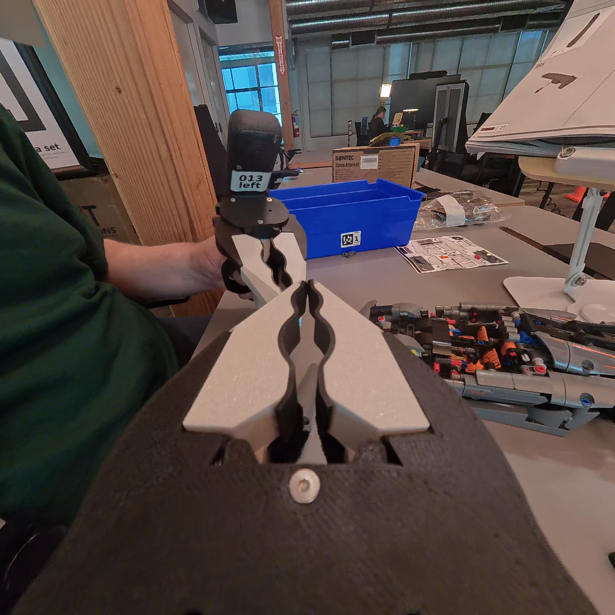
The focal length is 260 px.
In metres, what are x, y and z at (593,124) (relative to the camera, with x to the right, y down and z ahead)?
(0.275, -0.176, 0.248)

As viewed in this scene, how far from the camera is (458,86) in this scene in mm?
1296

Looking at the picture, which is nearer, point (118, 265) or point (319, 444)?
point (319, 444)

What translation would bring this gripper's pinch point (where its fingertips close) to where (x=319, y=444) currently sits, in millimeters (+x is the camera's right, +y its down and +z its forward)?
(9, 130, 65)

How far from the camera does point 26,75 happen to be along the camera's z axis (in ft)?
1.617

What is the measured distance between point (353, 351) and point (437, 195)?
81.1 centimetres

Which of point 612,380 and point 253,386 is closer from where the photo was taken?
point 253,386

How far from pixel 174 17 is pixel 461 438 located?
5.530 metres

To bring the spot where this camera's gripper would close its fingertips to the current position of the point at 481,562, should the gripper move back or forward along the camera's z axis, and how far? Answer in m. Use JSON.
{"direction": "back", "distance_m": 0.112}

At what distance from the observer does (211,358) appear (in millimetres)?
83

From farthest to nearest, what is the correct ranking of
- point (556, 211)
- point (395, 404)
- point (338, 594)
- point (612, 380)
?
point (556, 211)
point (612, 380)
point (395, 404)
point (338, 594)

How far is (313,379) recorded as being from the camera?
0.274m

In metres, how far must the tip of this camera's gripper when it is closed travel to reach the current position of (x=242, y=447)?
0.106

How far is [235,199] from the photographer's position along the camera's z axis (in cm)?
27.6

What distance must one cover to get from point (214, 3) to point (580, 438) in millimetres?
6820

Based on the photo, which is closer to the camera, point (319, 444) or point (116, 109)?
point (319, 444)

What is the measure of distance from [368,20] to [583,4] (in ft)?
22.849

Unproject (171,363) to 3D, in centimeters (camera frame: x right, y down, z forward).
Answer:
(-16.3, 6.8, 31.0)

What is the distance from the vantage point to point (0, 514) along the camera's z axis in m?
0.153

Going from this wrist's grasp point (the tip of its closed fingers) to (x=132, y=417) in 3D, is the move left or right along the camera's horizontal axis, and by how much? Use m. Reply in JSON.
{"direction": "left", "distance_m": 0.157}

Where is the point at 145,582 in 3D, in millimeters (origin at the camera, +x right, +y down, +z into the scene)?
(-24, 41, 38)

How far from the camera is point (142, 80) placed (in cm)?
49.8

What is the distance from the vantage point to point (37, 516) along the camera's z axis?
0.165 metres

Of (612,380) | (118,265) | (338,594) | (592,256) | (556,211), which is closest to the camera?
(338,594)

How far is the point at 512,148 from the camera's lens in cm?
32.8

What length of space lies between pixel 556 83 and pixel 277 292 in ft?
1.360

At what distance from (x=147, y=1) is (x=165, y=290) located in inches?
22.48
